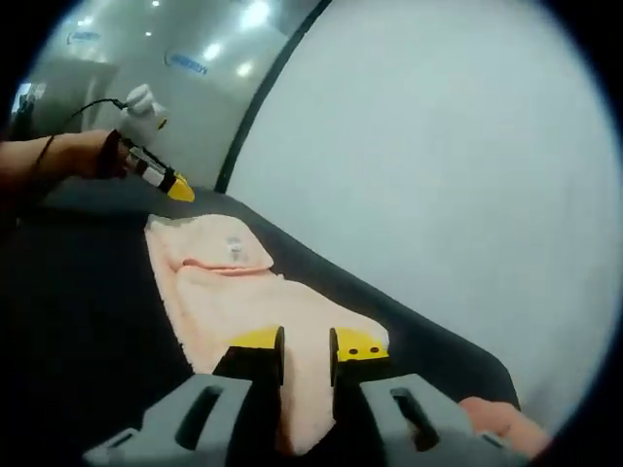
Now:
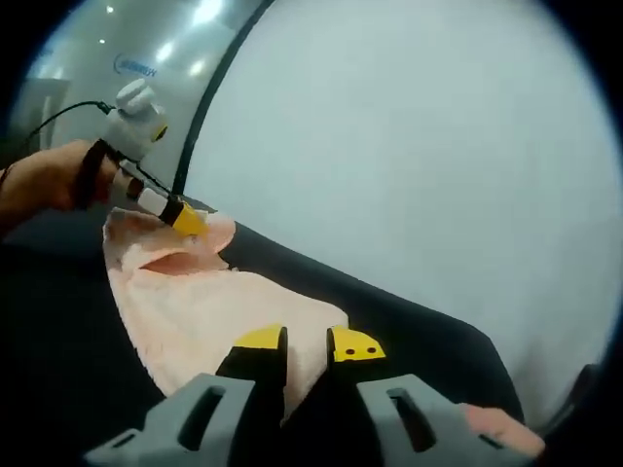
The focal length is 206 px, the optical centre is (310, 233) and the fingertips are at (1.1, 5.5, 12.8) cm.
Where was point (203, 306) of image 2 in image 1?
[248, 305]
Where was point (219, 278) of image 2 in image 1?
[266, 283]
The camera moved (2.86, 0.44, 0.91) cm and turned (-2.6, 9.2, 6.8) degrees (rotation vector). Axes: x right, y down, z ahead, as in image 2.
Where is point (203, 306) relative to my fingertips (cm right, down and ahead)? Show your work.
Match in image 1: (248, 305)
Lens distortion: too large to triangulate
Depth: about 14.5 cm
Right of the camera: about -8.7 cm
Down from the camera: about 6.1 cm
From the fingertips = (right, down, depth) - fingertips = (-8.7, 6.1, 14.5) - (1.1, 5.5, 12.8) = (-9.8, 0.6, 1.7) cm
Is that point where the fingertips would close? no
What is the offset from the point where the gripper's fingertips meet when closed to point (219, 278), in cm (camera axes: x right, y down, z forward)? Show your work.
Match in image 1: (266, 283)
Lens distortion: too large to triangulate
Depth: about 19.2 cm
Right of the camera: about -9.3 cm
Down from the camera: about 4.7 cm
From the fingertips = (right, down, depth) - fingertips = (-9.3, 4.7, 19.2) - (1.1, 5.5, 12.8) = (-10.4, -0.8, 6.4) cm
Is that point where the fingertips would close? no
